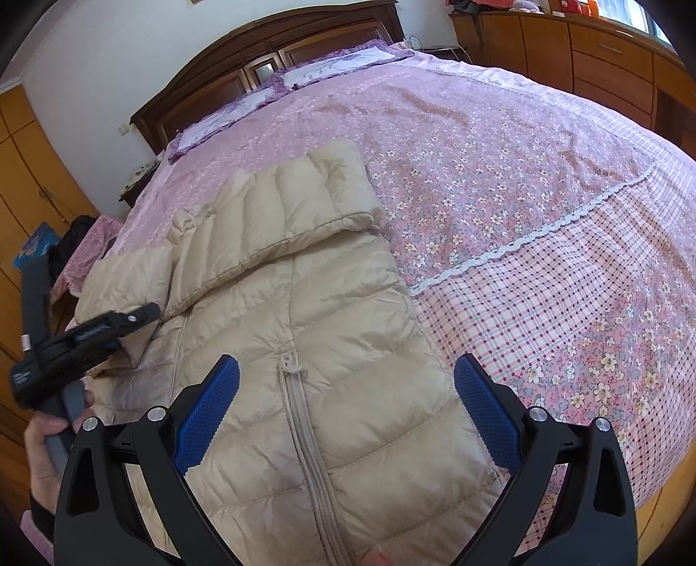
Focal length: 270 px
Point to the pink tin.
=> No pink tin visible
How far apart, point to point, are pixel (264, 124) and pixel (505, 281) (centimetres)?
=> 89.9 cm
Could you figure out which of the pink floral bedspread seen at (522, 173) and pixel (535, 242) is farther away?
=> The pink floral bedspread seen at (522, 173)
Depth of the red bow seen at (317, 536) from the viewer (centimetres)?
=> Red bow not visible
